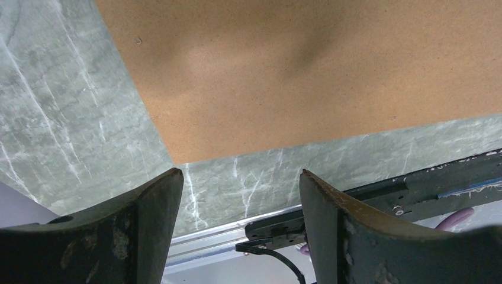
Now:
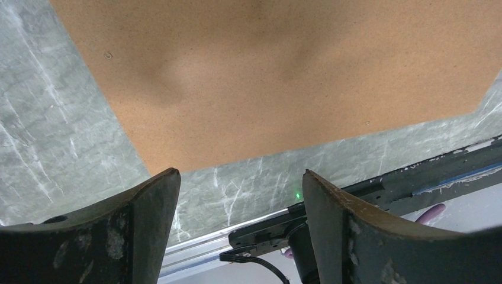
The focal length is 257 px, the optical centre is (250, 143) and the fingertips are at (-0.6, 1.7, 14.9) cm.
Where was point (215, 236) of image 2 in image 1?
[232, 227]
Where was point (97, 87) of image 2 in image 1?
[127, 72]
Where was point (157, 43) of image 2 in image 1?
[185, 29]
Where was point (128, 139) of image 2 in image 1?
[153, 124]
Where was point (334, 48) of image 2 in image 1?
[362, 38]
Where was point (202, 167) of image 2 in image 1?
[222, 156]
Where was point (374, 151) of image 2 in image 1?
[399, 148]
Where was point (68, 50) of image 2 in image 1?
[102, 35]
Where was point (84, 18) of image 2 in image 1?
[117, 3]
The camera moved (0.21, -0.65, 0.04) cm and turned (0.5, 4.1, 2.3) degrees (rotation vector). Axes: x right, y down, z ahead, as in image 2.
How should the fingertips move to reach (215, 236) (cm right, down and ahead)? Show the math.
Same point in image 1: (232, 227)
Lens distortion: small
Corrected for the turn = (232, 227) rotated by (-0.5, -4.1, -2.3) degrees = (217, 231)
Shift in y = 231 - 236 = -5 px, too small to triangulate
Depth: about 31.6 cm
Right of the camera: about -4.3 cm
Down from the camera: about 11.6 cm
Offset = (right, down, depth) - fingertips = (-4.3, 11.6, 31.6) - (-0.6, 1.7, 14.9) = (-3.7, 9.9, 16.7) cm
Is that point where the fingertips would close? no
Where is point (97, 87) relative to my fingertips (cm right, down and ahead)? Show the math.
Same point in image 1: (127, 72)
Lens distortion: small
Corrected for the turn = (127, 72) rotated by (-0.5, -4.1, -2.3) degrees = (101, 77)
Shift in y = 77 - 87 = -10 px
Pixels from centre = 77 - 143 = -66 px
Depth = (focal length * move down - pixels from centre * move ahead) / shift = (257 * (-0.65) - (-66) * 0.04) / (-10) = (-167.05 - (-2.64)) / (-10) = -164.41 / (-10) = 16.4 cm
Right of the camera = (x - centre x) * depth / focal length = (97 - 250) * 16.4 / 257 = -9.8 cm
Down from the camera = (y - centre y) * depth / focal length = (87 - 143) * 16.4 / 257 = -3.6 cm
Offset = (right, down, depth) - fingertips = (-9.8, -3.6, 16.4) - (-0.6, 1.7, 14.9) = (-9.2, -5.3, 1.5) cm
Is that point where the fingertips would close? no
